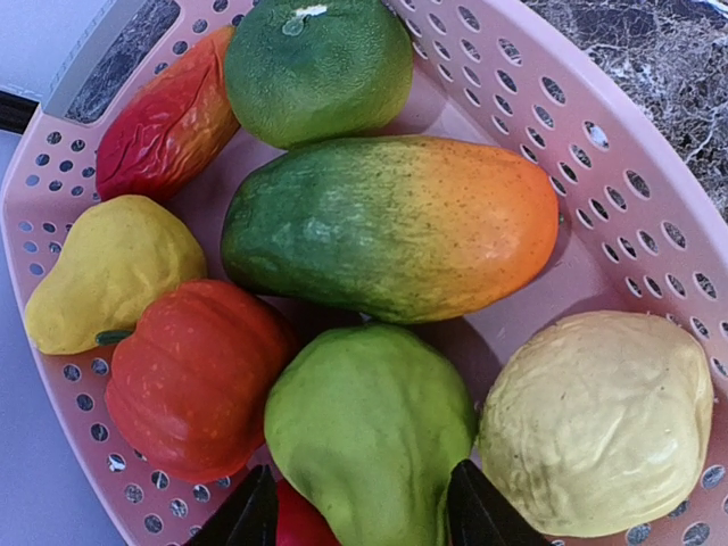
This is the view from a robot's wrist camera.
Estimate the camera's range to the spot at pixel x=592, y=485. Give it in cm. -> 7.1
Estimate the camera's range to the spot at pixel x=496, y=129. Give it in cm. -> 13.2
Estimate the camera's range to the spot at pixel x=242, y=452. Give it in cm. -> 12.2
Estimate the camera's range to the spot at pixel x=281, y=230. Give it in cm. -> 11.8
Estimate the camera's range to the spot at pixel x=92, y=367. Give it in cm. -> 14.9
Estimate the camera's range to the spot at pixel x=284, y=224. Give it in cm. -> 11.7
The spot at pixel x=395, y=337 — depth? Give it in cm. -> 11.5
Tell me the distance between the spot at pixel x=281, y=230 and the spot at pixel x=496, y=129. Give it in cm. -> 8.7
